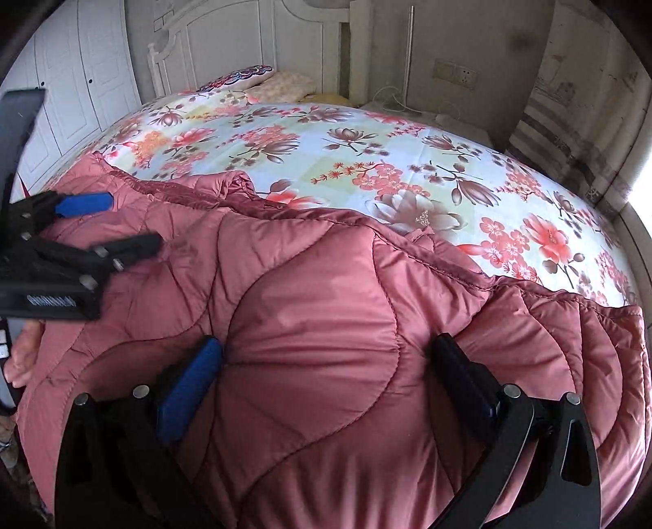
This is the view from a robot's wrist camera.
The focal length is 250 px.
The quilted pink jacket @ [310, 326] — depth?
a: 94 mm
b: 48 mm
a
From where the camera stands, is the spot at pixel [494, 250] or the floral-sheeted bed @ [326, 138] closer?
a: the spot at pixel [494, 250]
b: the floral-sheeted bed @ [326, 138]
a
What's the distance from my viewpoint to the spot at pixel [302, 118]?
a: 209 mm
b: 347 mm
c: 573 mm
b
which is deeper the spot at pixel [223, 313] or the bed sheet @ [359, 134]
a: the spot at pixel [223, 313]
b: the bed sheet @ [359, 134]
b
Estimate depth: the spot at pixel [387, 209].
a: 333 mm
b: 202 mm
b
what's the real distance the bed sheet @ [359, 134] to the spot at pixel [494, 250]
a: 390 mm
b: 668 mm
c: 133 mm
d: 228 mm
d
